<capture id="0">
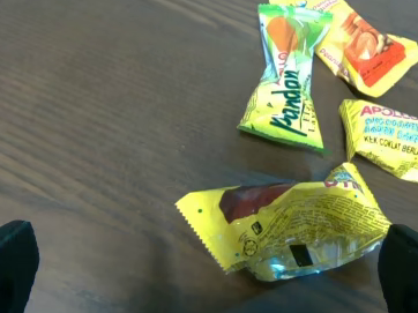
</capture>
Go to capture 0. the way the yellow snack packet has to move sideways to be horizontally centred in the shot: left.
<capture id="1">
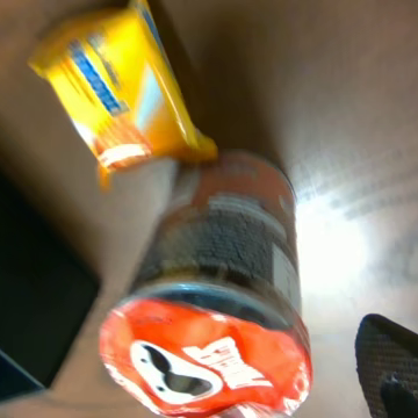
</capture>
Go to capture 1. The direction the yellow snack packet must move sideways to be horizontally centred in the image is right.
